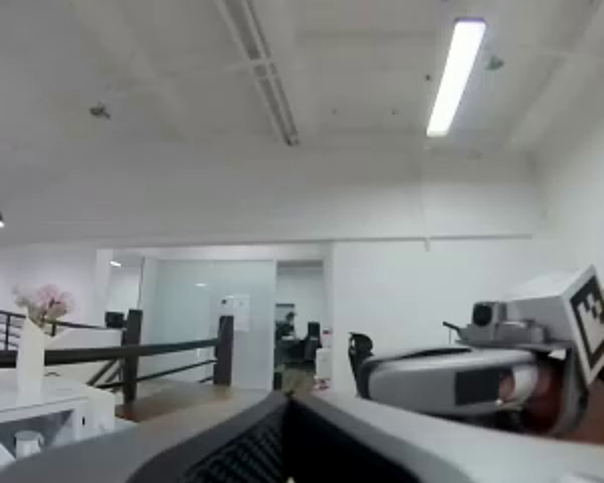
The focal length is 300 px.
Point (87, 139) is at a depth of 12 ft.
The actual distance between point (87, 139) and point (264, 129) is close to 8 ft.
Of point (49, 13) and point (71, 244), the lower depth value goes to point (49, 13).
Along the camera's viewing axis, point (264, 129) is 12 ft out.
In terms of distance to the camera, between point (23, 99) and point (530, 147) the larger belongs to point (530, 147).
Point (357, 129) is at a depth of 12 ft.
